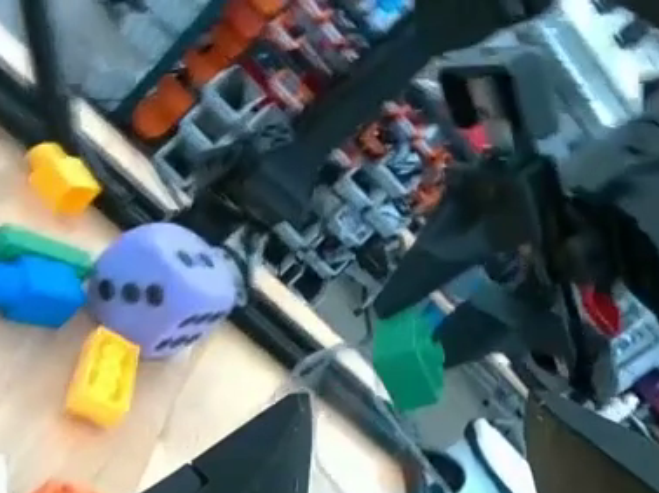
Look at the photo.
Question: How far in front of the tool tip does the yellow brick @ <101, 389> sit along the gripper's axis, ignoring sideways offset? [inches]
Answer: Approximately 8.8 in

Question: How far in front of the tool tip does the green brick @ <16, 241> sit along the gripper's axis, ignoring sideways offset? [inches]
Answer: Approximately 10.3 in

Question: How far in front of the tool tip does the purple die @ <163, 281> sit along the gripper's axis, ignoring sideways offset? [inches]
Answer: Approximately 11.4 in

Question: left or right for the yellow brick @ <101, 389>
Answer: Left

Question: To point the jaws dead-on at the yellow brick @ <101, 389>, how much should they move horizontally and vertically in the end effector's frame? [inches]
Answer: 7.0 in to the left, 4.5 in down

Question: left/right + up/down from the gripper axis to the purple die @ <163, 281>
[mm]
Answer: 155 mm to the left, 63 mm down

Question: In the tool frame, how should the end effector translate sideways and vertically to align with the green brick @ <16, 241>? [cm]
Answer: 23.7 cm to the left, 2.6 cm down

